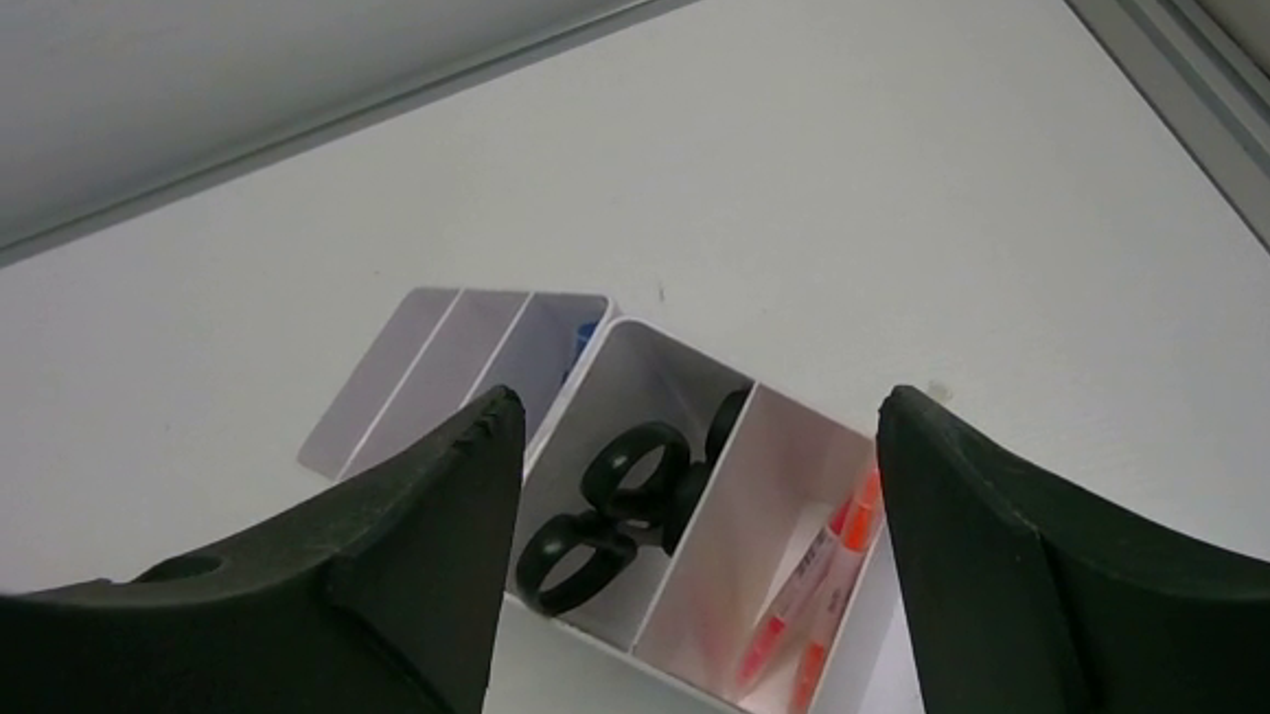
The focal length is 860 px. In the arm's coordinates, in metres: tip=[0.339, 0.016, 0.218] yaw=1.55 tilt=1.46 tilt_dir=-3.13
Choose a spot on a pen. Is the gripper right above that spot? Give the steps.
Pen: at (804, 579)
Going straight down, the gripper lands at: (834, 624)
Offset right in the image ≈ -0.009 m
Offset up in the image ≈ 0.016 m
Image right, in the arm's axes = (cos(yaw), sin(yaw)) = (cos(1.55), sin(1.55)) = (0.021, 1.000)
Image up, in the arm's axes = (-sin(yaw), cos(yaw)) = (-1.000, 0.021)
Move = offset right × image right + offset up × image up = -0.009 × (0.021, 1.000) + 0.016 × (-1.000, 0.021) = (-0.016, -0.009) m
Goal = tip + move = (0.339, 0.016) + (-0.016, -0.009) = (0.323, 0.007) m
Distance to move = √((-0.016)² + (-0.009)²) = 0.018 m
Lined up (within 0.02 m)? 0.018 < 0.02, so yes
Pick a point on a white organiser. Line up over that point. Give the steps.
White organiser: at (673, 616)
Going straight down, the gripper lands at: (834, 624)
Offset right in the image ≈ -0.045 m
Offset up in the image ≈ -0.002 m
Image right, in the arm's axes = (cos(yaw), sin(yaw)) = (cos(1.55), sin(1.55)) = (0.021, 1.000)
Image up, in the arm's axes = (-sin(yaw), cos(yaw)) = (-1.000, 0.021)
Move = offset right × image right + offset up × image up = -0.045 × (0.021, 1.000) + (-0.002) × (-1.000, 0.021) = (0.001, -0.045) m
Goal = tip + move = (0.339, 0.016) + (0.001, -0.045) = (0.340, -0.029) m
Distance to move = √(0.001² + (-0.045)²) = 0.045 m
Lined up already (within 0.02 m)? 0.045 ≥ 0.02, so no
